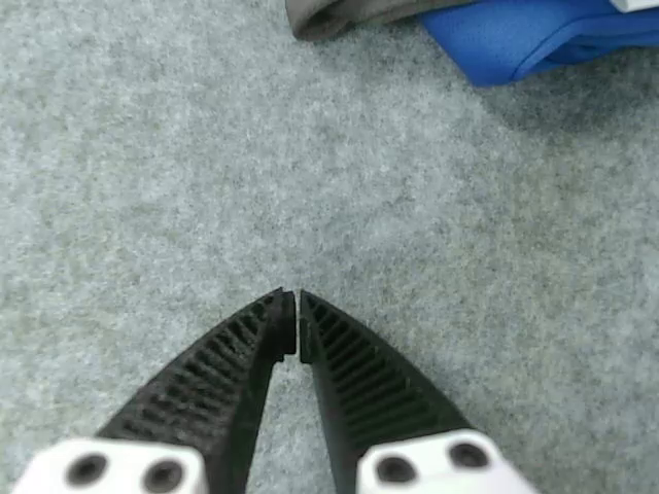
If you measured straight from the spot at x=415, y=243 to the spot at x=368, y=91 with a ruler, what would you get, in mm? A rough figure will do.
Approximately 48 mm.
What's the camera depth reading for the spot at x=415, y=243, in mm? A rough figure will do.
Approximately 138 mm.
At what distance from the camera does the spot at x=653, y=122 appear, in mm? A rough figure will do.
Approximately 141 mm.
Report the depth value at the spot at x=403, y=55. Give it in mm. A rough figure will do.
Approximately 143 mm.
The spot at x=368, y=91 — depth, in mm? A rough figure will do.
Approximately 142 mm.
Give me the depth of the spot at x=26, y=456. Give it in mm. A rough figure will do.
Approximately 133 mm.
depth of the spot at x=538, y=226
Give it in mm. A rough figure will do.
Approximately 139 mm.
